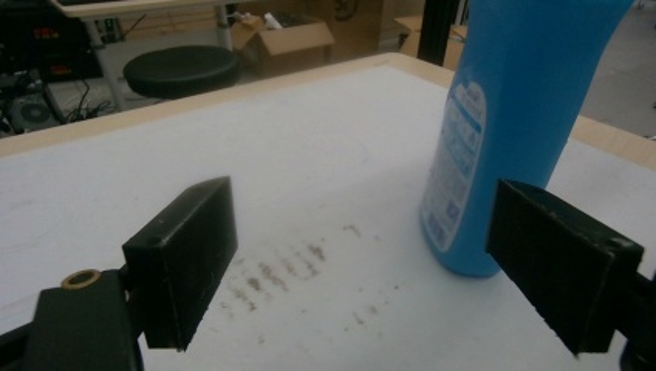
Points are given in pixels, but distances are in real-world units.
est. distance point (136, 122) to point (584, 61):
43 centimetres
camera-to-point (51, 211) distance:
25 centimetres
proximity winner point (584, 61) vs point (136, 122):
point (584, 61)
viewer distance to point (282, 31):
211 centimetres
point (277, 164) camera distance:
31 centimetres
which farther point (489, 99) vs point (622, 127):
point (622, 127)
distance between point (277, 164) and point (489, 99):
20 centimetres
